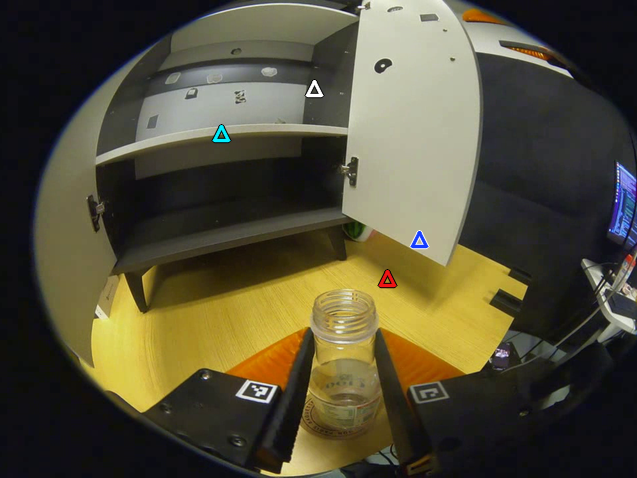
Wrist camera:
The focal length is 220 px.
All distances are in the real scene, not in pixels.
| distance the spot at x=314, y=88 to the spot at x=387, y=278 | 584 mm. |
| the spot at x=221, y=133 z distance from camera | 240 mm. |
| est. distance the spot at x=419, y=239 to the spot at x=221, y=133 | 326 mm. |
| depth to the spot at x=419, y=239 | 266 mm. |
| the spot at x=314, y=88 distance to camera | 439 mm. |
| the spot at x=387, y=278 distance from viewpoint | 420 mm. |
